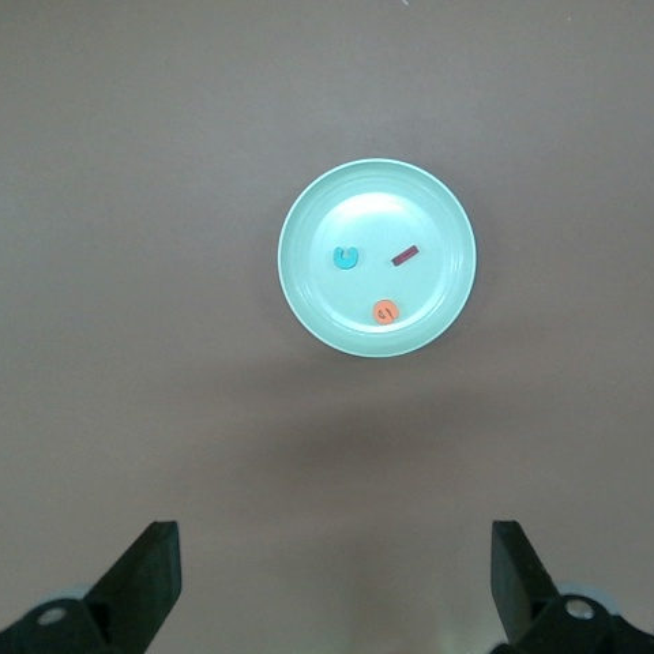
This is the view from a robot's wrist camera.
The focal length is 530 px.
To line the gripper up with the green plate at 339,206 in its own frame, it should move 2.2 cm left and 15.7 cm up.
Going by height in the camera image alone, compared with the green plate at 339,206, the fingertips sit lower.
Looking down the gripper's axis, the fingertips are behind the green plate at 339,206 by 38.6 cm.
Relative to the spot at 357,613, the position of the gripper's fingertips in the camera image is higher.
